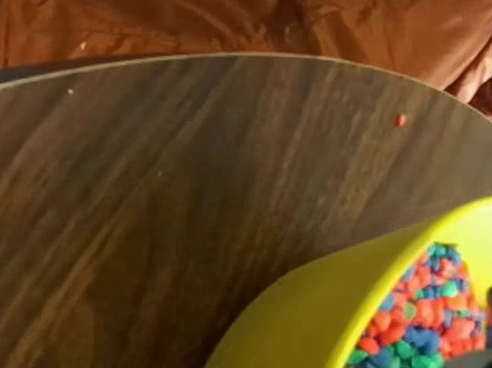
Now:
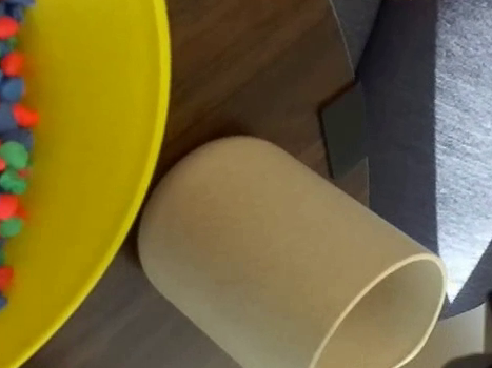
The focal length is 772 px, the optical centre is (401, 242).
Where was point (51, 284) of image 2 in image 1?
out of view
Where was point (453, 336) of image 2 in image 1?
out of view
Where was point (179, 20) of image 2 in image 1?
out of view
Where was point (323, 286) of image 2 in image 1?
out of view
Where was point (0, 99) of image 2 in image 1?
out of view
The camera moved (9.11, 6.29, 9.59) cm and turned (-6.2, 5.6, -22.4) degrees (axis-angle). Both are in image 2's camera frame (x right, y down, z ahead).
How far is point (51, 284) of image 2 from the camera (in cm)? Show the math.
Same point in image 1: out of view, so can't triangulate
Estimated depth ≈ 22.2 cm
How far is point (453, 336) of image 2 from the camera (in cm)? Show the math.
Same point in image 1: out of view, so can't triangulate
Estimated depth ≈ 185.8 cm
